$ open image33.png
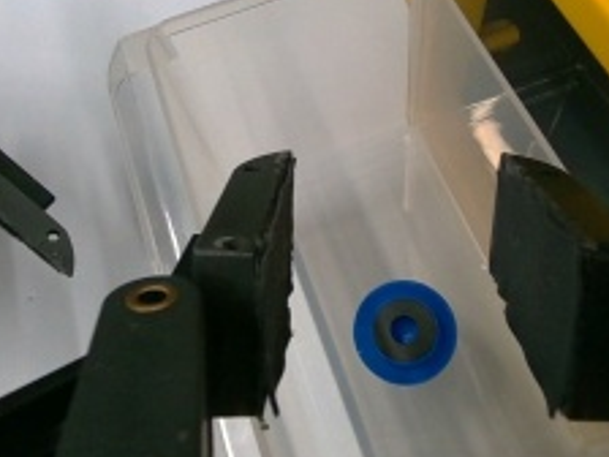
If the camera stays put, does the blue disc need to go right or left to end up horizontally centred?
Left
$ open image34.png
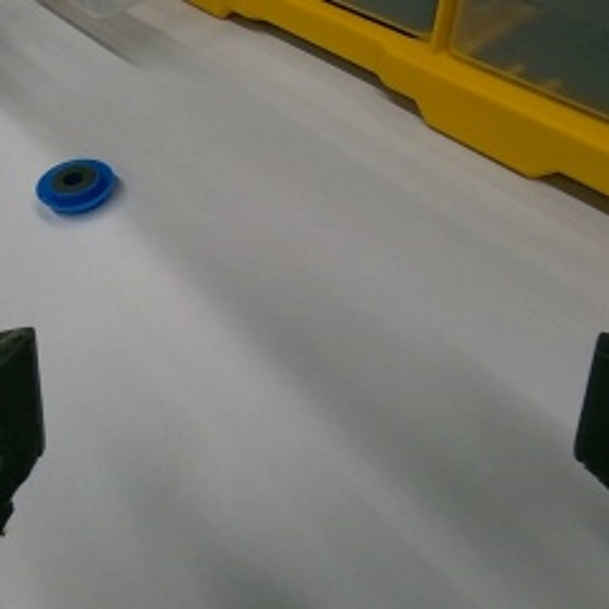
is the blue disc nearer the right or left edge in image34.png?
Left
